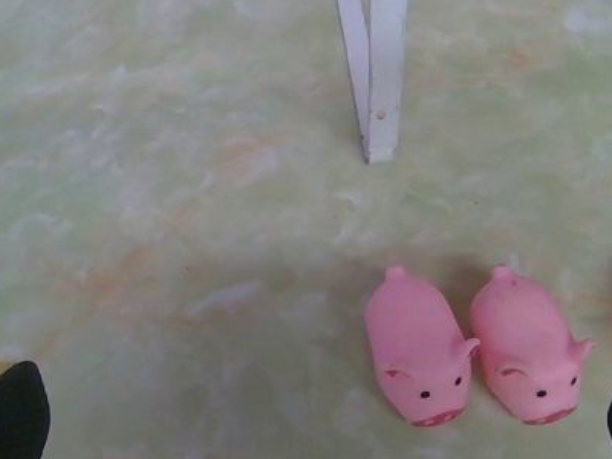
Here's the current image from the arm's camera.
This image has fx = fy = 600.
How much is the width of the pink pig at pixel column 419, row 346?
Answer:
Roughly 31 millimeters
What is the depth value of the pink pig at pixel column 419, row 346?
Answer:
Roughly 188 millimeters
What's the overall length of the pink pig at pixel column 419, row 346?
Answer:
Roughly 46 millimeters
